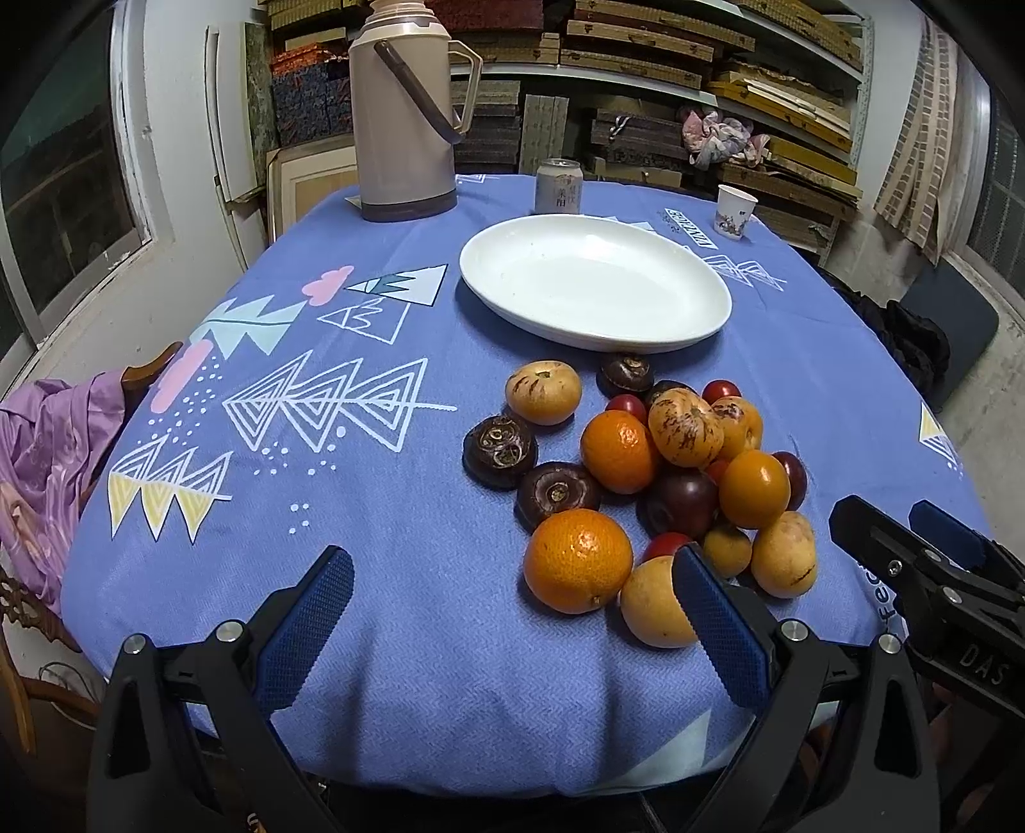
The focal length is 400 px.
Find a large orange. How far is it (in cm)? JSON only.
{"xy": [578, 559], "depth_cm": 14.8}
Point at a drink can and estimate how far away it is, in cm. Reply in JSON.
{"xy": [560, 177], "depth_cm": 44.1}
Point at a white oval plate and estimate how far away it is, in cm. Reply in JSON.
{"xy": [578, 282], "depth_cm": 36.3}
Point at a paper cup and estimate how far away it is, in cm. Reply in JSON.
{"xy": [735, 206], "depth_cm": 49.2}
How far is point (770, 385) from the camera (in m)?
0.288
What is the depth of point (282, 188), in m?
1.139
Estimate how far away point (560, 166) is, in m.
0.436
